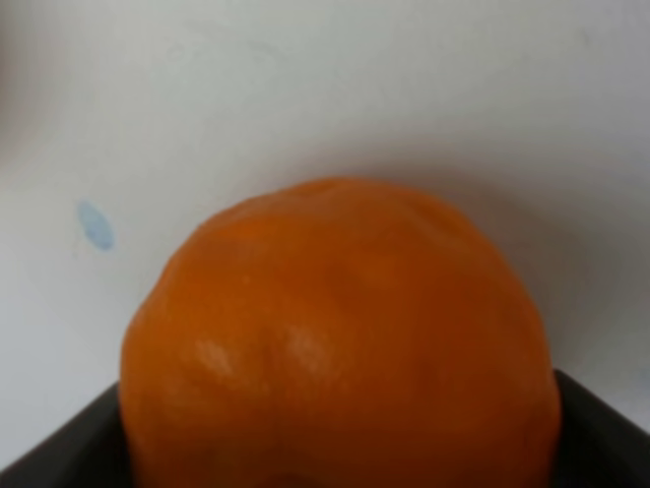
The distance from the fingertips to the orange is 4 cm.
